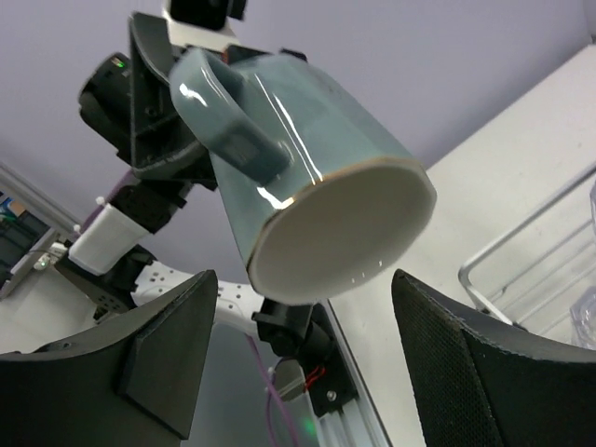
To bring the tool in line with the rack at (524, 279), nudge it right.
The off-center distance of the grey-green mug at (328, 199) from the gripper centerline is 0.9cm to the right.
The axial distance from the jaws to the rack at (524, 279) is 17.1cm.
